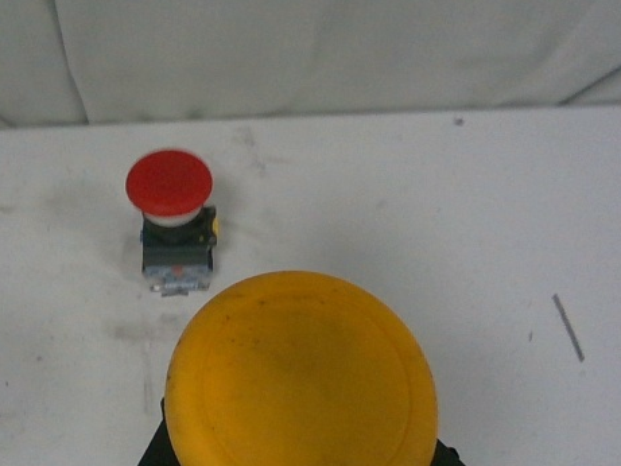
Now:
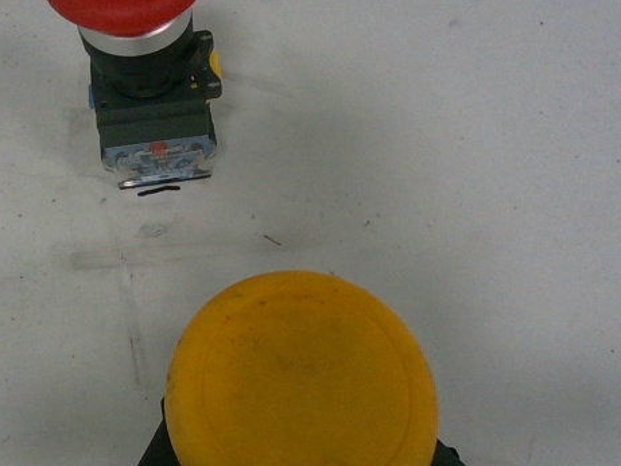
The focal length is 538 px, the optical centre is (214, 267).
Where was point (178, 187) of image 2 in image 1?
[187, 293]
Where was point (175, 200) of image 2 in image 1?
[184, 301]
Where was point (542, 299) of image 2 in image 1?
hidden
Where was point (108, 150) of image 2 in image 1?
[147, 268]
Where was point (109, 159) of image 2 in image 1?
[147, 273]
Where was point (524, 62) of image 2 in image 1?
[422, 235]
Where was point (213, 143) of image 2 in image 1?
[210, 270]
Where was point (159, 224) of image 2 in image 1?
[172, 315]
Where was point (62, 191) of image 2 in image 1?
[115, 287]
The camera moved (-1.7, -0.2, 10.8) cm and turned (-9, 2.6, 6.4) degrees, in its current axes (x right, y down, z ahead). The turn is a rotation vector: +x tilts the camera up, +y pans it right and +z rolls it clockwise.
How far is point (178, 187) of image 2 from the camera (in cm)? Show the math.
Match in image 1: (187, 293)
Lens distortion: small
Corrected for the turn = (187, 293) rotated by (9, -2.6, -6.4) degrees = (161, 213)
Parallax in y = 213 - 187 = 26 px
Pixels from centre = 213 - 267 = -54 px
Depth = (focal length * move down - pixels from centre * move ahead) / parallax = (538 * (-0.2) - (-54) * 10.8) / 26 = (-107.6 - (-583.2)) / 26 = 475.6 / 26 = 18.3 cm
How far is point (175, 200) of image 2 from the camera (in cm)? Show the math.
Match in image 1: (184, 301)
Lens distortion: small
Corrected for the turn = (184, 301) rotated by (9, -2.6, -6.4) degrees = (159, 221)
Parallax in y = 221 - 200 = 21 px
Pixels from centre = 221 - 267 = -46 px
Depth = (focal length * move down - pixels from centre * move ahead) / parallax = (538 * (-0.2) - (-46) * 10.8) / 21 = (-107.6 - (-496.8)) / 21 = 389.2 / 21 = 18.5 cm
